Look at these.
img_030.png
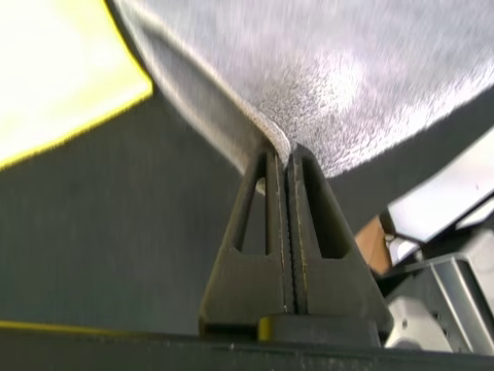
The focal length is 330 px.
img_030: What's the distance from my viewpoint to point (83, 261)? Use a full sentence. The distance between the camera and point (83, 261) comes out to 207 mm.
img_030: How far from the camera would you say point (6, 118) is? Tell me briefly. The depth of point (6, 118) is 173 mm.
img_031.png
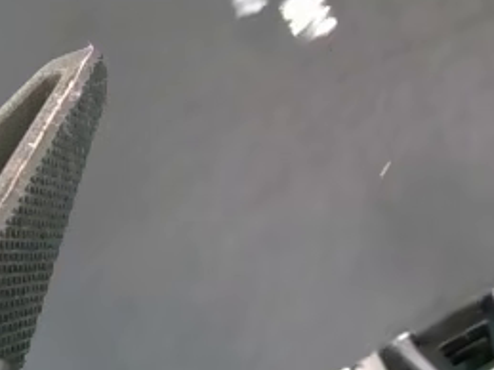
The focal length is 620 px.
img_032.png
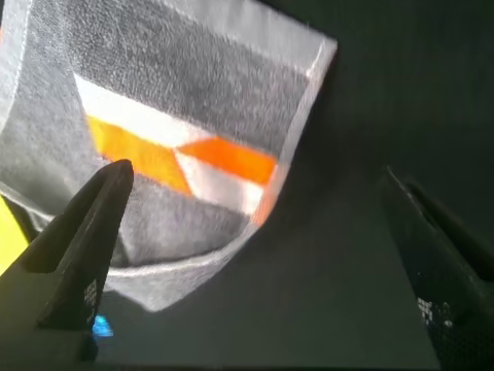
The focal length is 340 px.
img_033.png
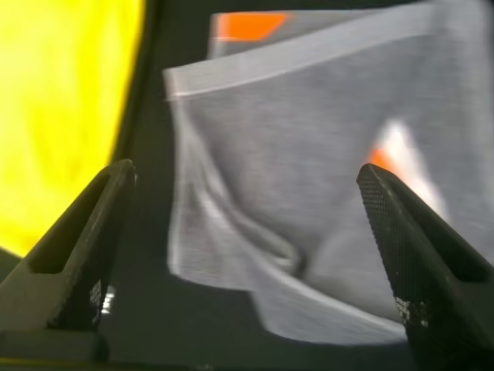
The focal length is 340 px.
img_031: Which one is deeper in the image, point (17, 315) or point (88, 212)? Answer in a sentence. Of point (88, 212) and point (17, 315), the one farther from the camera is point (88, 212).
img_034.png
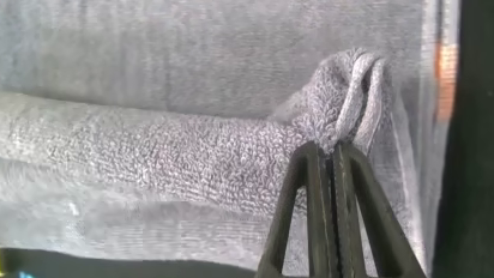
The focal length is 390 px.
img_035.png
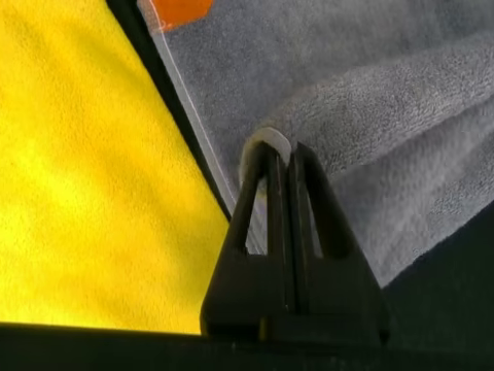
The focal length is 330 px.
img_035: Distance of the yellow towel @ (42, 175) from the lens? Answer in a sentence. The yellow towel @ (42, 175) has a depth from the camera of 148 mm.
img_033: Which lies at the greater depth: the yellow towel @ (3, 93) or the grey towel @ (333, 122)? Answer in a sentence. Of the yellow towel @ (3, 93) and the grey towel @ (333, 122), the more distant from the viewpoint is the yellow towel.
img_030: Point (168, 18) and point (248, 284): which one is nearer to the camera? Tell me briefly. Depth-wise, of point (168, 18) and point (248, 284), the nearer is point (248, 284).
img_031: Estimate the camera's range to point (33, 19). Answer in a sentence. By my estimate, point (33, 19) is 350 mm from the camera.
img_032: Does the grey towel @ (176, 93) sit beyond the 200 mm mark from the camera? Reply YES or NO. NO
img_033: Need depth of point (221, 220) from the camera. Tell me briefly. Measured from the camera, point (221, 220) is 246 mm away.
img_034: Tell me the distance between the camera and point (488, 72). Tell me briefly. Point (488, 72) appears at a camera distance of 157 mm.
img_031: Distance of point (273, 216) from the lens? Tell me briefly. From the lens, point (273, 216) is about 350 mm away.
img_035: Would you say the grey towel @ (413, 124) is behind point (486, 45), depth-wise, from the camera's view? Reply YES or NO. NO
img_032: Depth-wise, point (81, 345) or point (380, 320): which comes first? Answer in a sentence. Looking at point (81, 345) and point (380, 320), what sits nearer the lens is point (81, 345).
